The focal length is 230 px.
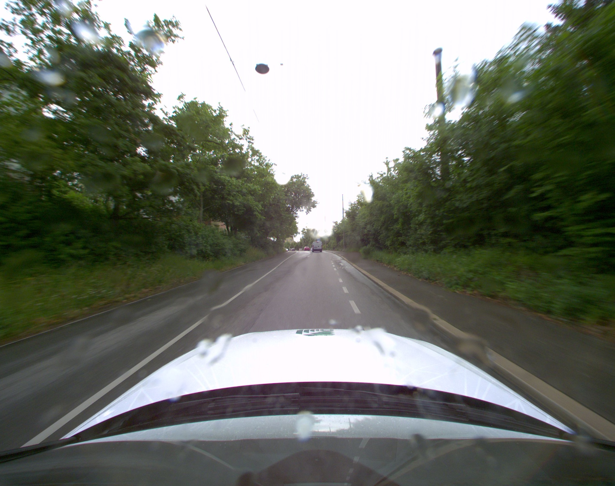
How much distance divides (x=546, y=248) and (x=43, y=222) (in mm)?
13782

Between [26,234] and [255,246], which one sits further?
[255,246]

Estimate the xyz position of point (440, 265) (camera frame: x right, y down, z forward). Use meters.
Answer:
(4.08, 0.74, 7.33)

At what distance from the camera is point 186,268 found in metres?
12.0

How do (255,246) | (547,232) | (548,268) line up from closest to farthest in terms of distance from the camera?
(548,268) → (547,232) → (255,246)

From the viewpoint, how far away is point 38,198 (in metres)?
6.99

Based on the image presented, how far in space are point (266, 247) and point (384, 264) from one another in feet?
69.0

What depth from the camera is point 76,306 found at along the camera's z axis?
19.5 feet

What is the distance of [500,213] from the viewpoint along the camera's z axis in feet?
19.6

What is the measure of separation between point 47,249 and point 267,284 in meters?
6.75

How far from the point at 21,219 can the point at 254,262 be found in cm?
1691

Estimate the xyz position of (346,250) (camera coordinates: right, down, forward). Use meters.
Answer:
(5.44, 1.29, 35.80)

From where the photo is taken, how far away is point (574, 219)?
429 cm

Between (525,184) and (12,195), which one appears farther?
(12,195)

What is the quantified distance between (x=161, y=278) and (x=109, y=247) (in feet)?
7.15

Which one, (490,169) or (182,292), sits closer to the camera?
(490,169)

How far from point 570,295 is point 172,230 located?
54.1 feet

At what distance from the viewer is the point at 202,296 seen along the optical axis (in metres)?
7.54

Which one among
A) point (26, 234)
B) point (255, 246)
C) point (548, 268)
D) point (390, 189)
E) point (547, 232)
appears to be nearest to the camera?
point (548, 268)

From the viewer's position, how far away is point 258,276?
38.0ft

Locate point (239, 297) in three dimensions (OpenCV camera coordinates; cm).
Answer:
(-218, 166, 690)

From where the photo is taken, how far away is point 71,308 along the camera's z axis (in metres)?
5.84

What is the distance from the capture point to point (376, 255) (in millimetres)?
16273
